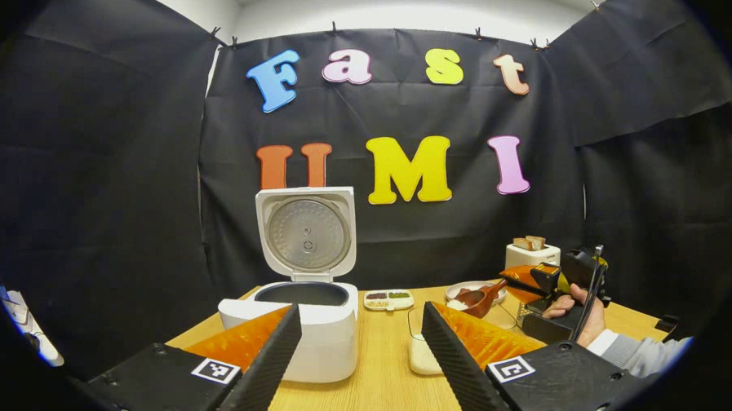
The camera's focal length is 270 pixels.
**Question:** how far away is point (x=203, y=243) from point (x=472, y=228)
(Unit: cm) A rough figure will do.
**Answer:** Estimated: 110 centimetres.

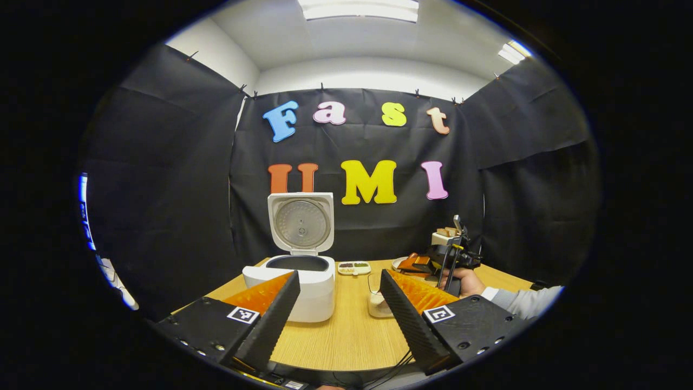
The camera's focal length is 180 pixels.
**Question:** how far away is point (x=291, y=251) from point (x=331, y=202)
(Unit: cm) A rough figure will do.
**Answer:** Estimated: 25 centimetres.

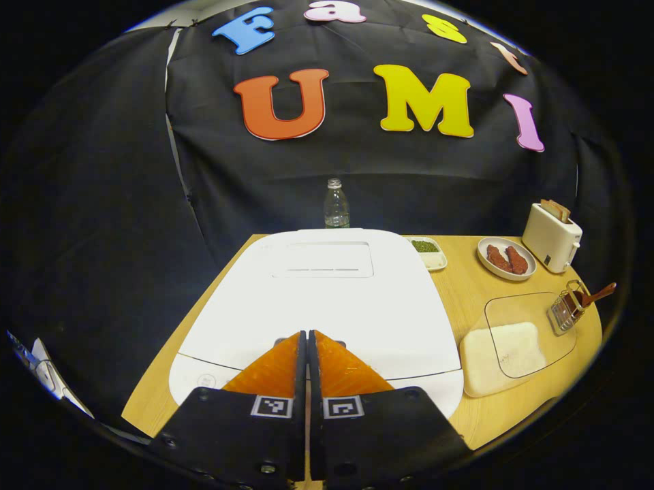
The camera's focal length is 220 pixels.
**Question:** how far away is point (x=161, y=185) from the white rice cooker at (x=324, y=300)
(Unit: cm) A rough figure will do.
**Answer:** Estimated: 71 centimetres.

